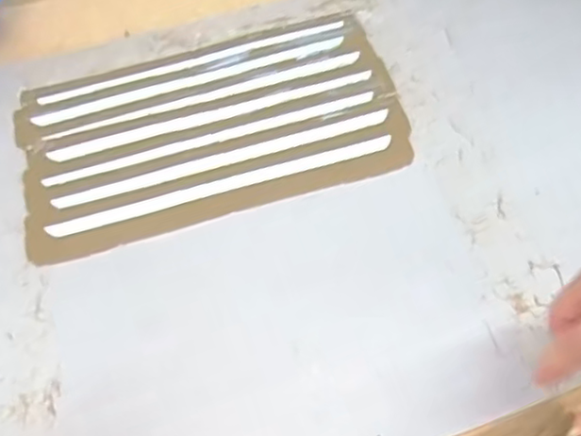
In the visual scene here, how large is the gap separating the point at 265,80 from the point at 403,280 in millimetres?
190

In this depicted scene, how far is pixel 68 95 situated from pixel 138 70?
5.4cm

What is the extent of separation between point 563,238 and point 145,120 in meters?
0.300

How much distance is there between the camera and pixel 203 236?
0.423 m

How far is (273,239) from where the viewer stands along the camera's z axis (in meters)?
0.416

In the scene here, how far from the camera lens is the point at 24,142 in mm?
464

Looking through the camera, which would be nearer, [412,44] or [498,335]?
[498,335]

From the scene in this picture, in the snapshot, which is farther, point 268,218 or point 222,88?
point 222,88

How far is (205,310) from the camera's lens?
393 mm

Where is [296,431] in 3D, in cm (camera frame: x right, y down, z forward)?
(0.3, 11.7, 35.3)

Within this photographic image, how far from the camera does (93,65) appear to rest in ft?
1.645

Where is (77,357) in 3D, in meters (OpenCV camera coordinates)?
(-0.124, 0.081, 0.385)

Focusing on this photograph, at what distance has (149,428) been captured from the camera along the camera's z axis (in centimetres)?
35.4

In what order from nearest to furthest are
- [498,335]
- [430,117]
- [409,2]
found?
[498,335]
[430,117]
[409,2]

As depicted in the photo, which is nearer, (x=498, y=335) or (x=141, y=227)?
(x=498, y=335)

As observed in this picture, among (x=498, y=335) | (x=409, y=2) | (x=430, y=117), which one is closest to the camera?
(x=498, y=335)

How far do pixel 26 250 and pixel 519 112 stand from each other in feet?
1.147

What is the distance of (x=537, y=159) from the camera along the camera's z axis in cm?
43.7

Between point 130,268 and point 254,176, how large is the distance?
102 millimetres

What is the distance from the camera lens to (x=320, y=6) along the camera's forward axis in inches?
20.57

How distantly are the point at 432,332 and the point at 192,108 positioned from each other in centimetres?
23.6

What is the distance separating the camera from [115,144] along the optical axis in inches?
18.21

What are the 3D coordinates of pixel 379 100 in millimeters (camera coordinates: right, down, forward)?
(65, -85, 466)
